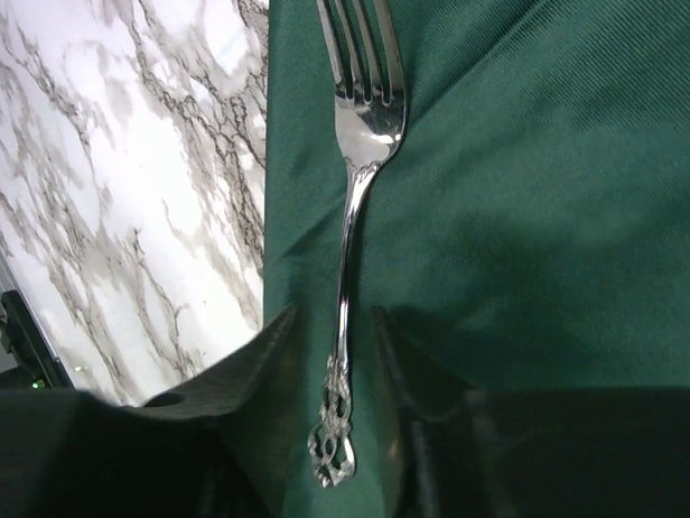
Depth of point (527, 339) from the viewer? Measure in cm. Round it. Just the number. Answer: 12
What's the additional depth of point (342, 321) compared with point (412, 398)? Measure in cm. Round it. Just the number. Answer: 9
Is point (503, 323) nearer the camera than point (233, 68), or is it the reverse? Answer: point (503, 323)
Taking 8 cm as the threshold, is point (390, 195) beyond it from the camera? Reply YES or NO. Answer: YES
Can you tell how far point (257, 509) is from the camera? Measure in cm. Round it. Just the number. Answer: 8
